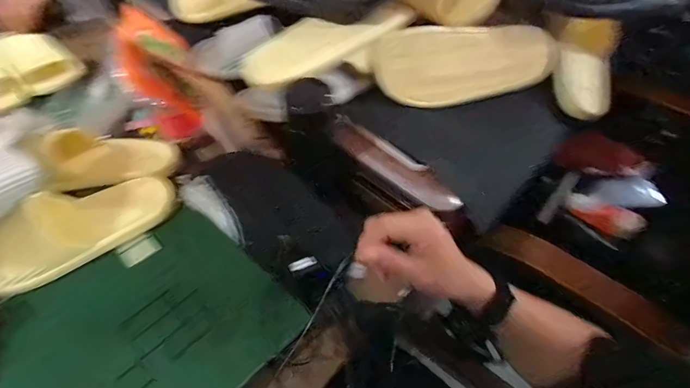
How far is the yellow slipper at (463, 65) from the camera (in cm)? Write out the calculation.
Opposite edges: (369, 64), (555, 62)
True size parallel to the image plane ~ 27.3 cm
Apparent size = sqrt((555 - 369)**2 + (64 - 62)**2) = 186 px
Focal length ~ 360 px
Distance = focal length * true size / apparent size = 360 * 27.3 / 186 = 52.8 cm
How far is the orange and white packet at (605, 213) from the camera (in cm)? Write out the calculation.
Opposite edges: (565, 201), (645, 228)
True size parallel to the image plane ~ 16.3 cm
Apparent size = sqrt((645 - 565)**2 + (228 - 201)**2) = 84 px
Distance = focal length * true size / apparent size = 360 * 16.3 / 84 = 69.9 cm
